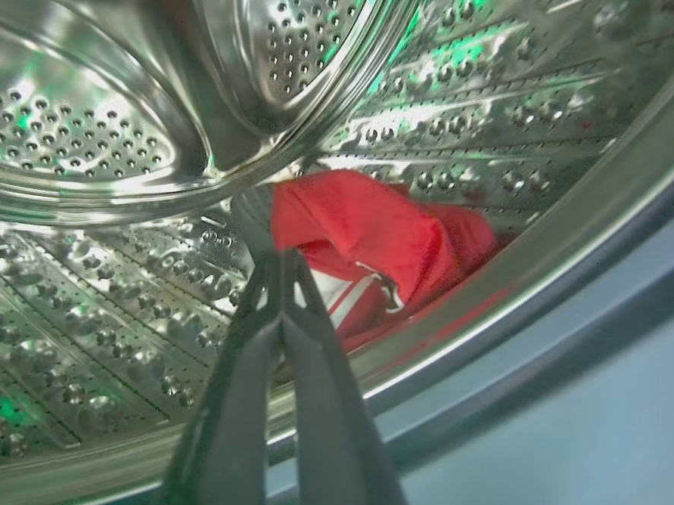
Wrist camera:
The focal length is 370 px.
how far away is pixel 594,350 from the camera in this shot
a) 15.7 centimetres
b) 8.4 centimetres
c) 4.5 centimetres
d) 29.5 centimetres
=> a
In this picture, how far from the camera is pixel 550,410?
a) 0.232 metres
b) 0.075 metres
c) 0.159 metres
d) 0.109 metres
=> c
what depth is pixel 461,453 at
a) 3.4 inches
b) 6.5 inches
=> b
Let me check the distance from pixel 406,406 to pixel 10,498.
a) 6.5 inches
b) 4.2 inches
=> a
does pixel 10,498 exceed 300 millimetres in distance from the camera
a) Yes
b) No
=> b
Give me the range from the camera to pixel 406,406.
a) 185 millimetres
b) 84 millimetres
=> a
